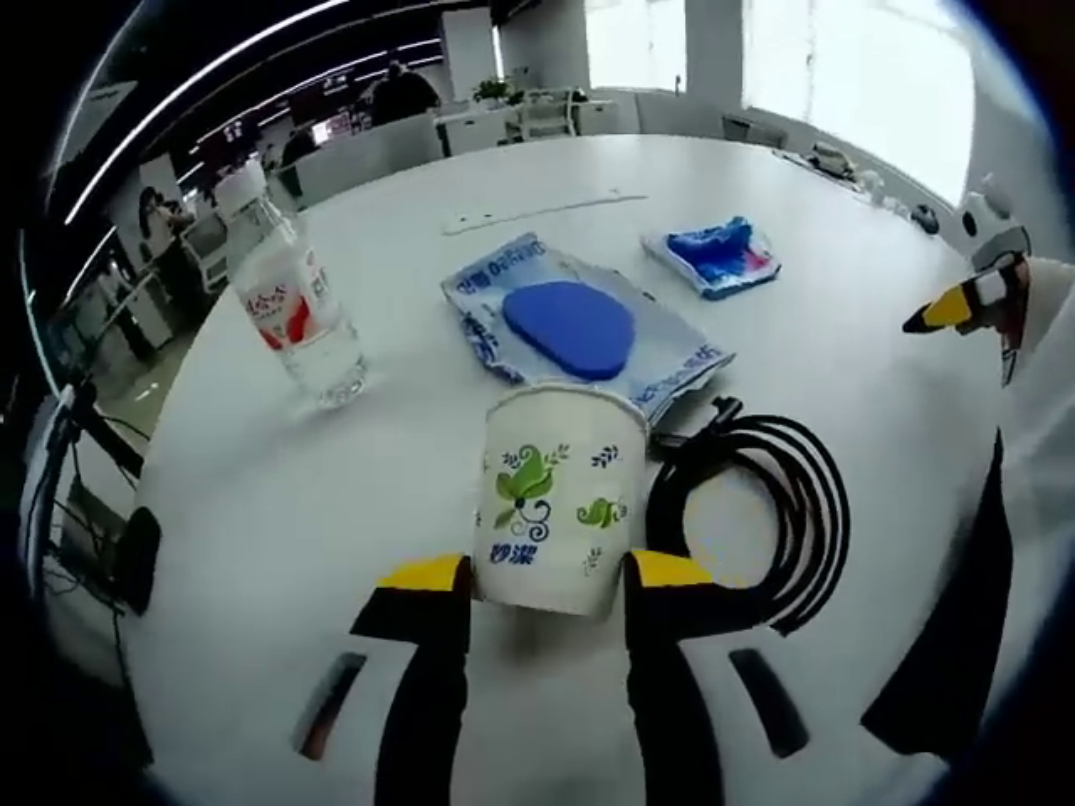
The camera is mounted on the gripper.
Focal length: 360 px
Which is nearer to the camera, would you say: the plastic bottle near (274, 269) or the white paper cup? white paper cup
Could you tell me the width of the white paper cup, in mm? 55
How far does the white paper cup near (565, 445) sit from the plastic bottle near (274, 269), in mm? 179
